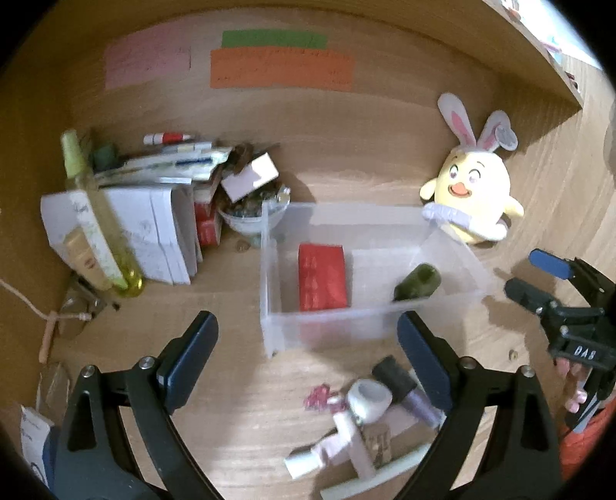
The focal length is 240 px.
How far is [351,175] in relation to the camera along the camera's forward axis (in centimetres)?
40.4

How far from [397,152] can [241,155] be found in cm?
27.8

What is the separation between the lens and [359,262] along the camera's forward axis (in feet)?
1.09

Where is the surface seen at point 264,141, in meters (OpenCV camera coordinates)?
(-0.067, -0.166, 0.334)

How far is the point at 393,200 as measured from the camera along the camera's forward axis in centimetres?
45.7

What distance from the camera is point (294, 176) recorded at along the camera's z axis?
0.39 m

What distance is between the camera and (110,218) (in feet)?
0.63

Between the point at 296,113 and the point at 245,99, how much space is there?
7.9 centimetres

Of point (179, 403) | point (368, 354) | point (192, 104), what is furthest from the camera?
point (192, 104)

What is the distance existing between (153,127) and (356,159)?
34.1 centimetres

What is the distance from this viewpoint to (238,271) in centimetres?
30.2

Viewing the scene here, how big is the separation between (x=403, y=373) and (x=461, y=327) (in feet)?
0.44

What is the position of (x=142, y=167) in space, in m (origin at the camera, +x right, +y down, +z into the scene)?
(-0.195, -0.096, 0.217)

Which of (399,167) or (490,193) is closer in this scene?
(490,193)

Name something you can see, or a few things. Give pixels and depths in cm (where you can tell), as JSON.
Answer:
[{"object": "yellow-green spray bottle", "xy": [96, 215]}, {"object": "dark green bottle", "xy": [417, 281], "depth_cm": 25.2}, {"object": "yellow bunny plush", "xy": [471, 200], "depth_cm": 31.8}, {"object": "red packet", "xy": [322, 277], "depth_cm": 27.6}, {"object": "clear plastic bin", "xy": [269, 292]}, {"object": "bowl", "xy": [250, 215], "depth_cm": 30.4}]

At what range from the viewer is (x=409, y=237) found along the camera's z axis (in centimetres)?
35.3

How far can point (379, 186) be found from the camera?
430 millimetres

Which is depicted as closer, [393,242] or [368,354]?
[368,354]
